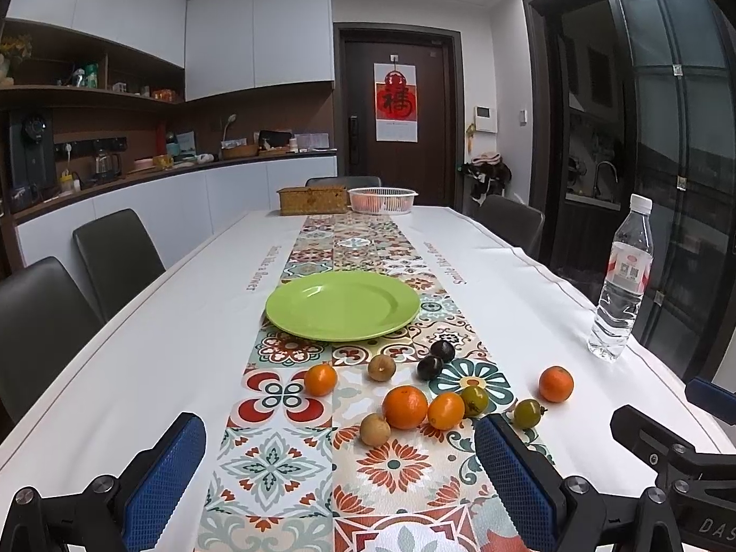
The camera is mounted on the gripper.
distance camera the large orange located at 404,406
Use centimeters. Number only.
26.5
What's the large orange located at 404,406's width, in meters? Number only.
0.039
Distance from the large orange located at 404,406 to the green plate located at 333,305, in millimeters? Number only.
252
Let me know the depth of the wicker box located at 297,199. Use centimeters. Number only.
116.1
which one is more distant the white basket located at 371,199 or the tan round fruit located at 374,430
white basket
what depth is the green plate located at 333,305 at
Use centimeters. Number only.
48.9
